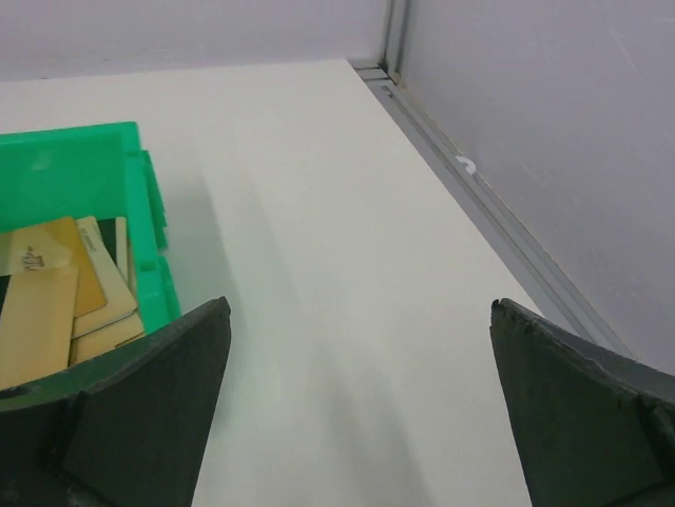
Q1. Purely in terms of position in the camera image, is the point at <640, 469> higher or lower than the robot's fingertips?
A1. lower

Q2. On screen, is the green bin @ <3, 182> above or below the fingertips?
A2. above

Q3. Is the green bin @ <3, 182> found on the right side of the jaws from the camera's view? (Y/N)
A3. N

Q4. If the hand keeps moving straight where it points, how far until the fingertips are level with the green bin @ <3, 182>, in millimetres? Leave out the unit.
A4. 117

